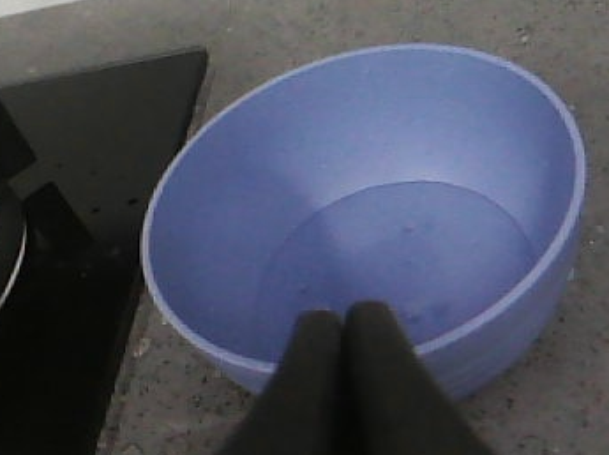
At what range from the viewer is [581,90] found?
38.9 cm

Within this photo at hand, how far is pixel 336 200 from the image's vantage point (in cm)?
36.2

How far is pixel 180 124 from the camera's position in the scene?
0.458m

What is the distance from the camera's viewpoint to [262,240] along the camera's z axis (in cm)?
34.7

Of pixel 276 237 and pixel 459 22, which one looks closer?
pixel 276 237

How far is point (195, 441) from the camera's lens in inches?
12.77

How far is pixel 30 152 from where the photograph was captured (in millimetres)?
445

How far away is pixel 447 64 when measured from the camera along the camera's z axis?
1.061 feet

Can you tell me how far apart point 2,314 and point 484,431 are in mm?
217

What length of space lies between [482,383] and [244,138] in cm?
13.8

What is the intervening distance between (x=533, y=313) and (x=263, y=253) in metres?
0.129

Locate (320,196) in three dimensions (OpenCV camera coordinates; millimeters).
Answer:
(7, -13, 361)

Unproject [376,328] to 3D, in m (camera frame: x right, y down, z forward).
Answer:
(0.009, 0.012, 0.106)

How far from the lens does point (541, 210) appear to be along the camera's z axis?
0.301 metres

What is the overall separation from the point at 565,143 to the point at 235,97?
234mm

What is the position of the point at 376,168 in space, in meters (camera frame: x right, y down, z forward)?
(0.030, -0.025, 0.359)

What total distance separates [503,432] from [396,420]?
217 millimetres

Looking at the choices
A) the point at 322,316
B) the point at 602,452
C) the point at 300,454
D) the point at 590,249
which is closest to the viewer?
the point at 300,454

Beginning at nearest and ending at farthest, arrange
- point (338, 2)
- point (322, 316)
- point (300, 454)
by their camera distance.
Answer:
1. point (300, 454)
2. point (322, 316)
3. point (338, 2)

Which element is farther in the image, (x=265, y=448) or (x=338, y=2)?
(x=338, y=2)

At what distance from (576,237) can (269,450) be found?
190 millimetres

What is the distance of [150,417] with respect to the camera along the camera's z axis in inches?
13.29

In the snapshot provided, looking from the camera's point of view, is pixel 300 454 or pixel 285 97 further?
pixel 285 97
